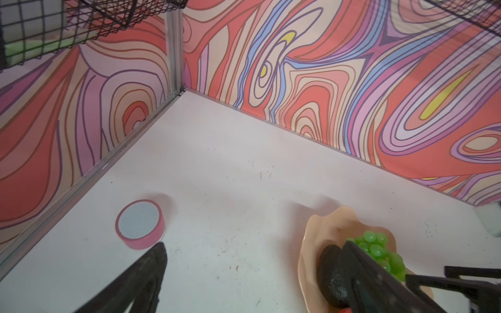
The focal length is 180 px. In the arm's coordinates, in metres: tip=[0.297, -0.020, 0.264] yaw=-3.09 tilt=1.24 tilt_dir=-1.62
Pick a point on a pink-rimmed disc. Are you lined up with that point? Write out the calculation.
Pink-rimmed disc: at (139, 224)
Spot straight below the gripper: (203, 305)
Offset right in the image ≈ -0.116 m
Offset up in the image ≈ 0.083 m
Image right, in the arm's axes = (cos(yaw), sin(yaw)) = (cos(-3.09), sin(-3.09)) = (-0.999, -0.052)
Image up, in the arm's axes = (-sin(yaw), cos(yaw)) = (0.052, -0.999)
Move = offset right × image right + offset up × image up = -0.116 × (-0.999, -0.052) + 0.083 × (0.052, -0.999) = (0.120, -0.077) m
New position = tip + move = (0.297, -0.020) + (0.120, -0.077) = (0.417, -0.097) m
Distance to move = √(0.120² + (-0.077)²) = 0.143 m
Lined up (within 0.02 m)? 0.143 ≥ 0.02, so no
